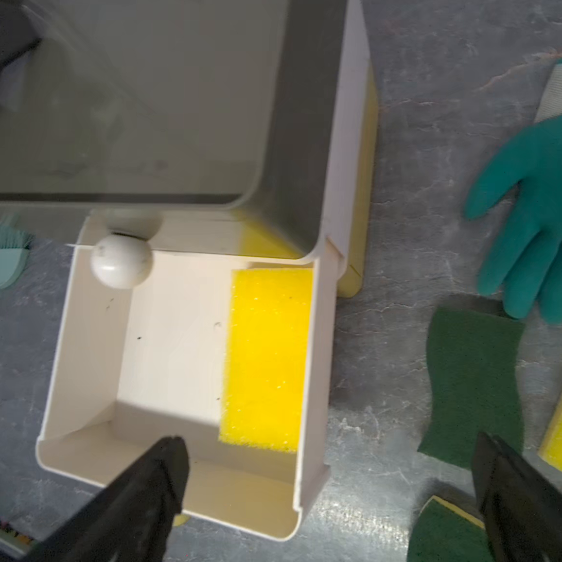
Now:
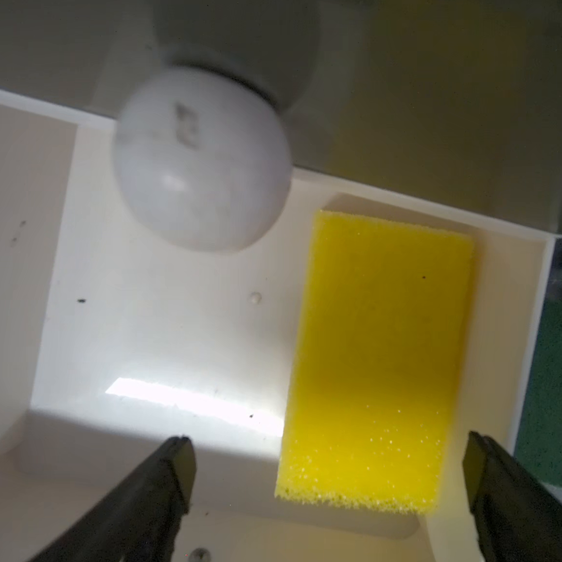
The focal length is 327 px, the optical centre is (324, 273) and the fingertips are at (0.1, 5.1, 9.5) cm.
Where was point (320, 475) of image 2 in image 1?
[243, 426]
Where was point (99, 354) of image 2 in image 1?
[147, 366]
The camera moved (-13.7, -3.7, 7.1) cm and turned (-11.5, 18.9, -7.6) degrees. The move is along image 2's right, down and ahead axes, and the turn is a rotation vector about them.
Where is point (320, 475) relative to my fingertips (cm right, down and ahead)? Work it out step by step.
Same point in image 1: (243, 426)
Lens distortion: small
Without the rotation = (243, 426) rotated by (11.5, -18.9, 7.6) degrees = (106, 349)
Parallax in x = 106 - 320 = -214 px
Pixels from centre = 106 - 324 = -218 px
Depth = (focal length · move right - pixels from centre · move ahead) / parallax = (327 · (-13.7) - (-218) · 7.1) / (-214) = (-4479.9 - (-1547.8)) / (-214) = -2932.1 / (-214) = 13.7 cm
Right of the camera ≈ -0.2 cm
Down from the camera ≈ 7.9 cm
From the fingertips = (right, down, depth) - fingertips = (-0.2, 7.9, 13.7) - (0.1, 5.1, 9.5) = (-0.3, 2.8, 4.2) cm
Between the fingers? no
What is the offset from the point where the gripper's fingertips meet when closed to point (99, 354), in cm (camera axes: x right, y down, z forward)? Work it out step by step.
Same point in image 1: (147, 366)
Lens distortion: small
Without the rotation = (147, 366) rotated by (11.5, -18.9, 7.6) degrees = (-30, 276)
Parallax in x = -30 - 99 = -129 px
Pixels from centre = -30 - 324 = -354 px
Depth = (focal length · move right - pixels from centre · move ahead) / parallax = (327 · (-13.7) - (-354) · 7.1) / (-129) = (-4479.9 - (-2513.4)) / (-129) = -1966.5 / (-129) = 15.2 cm
Right of the camera ≈ -10.5 cm
Down from the camera ≈ 3.5 cm
From the fingertips = (right, down, depth) - fingertips = (-10.5, 3.5, 15.2) - (0.1, 5.1, 9.5) = (-10.6, -1.6, 5.7) cm
Between the fingers? no
